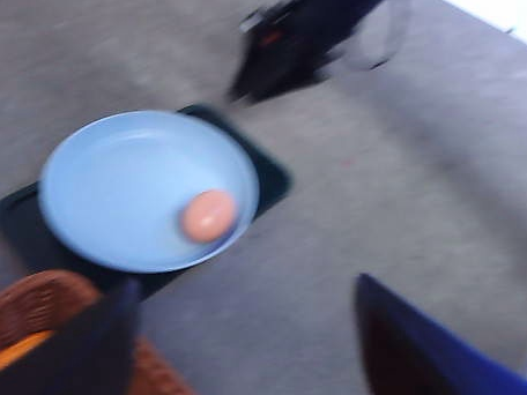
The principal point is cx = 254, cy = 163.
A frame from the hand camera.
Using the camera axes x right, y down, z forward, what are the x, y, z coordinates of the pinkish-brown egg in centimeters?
(-4.1, 4.9, 49.0)
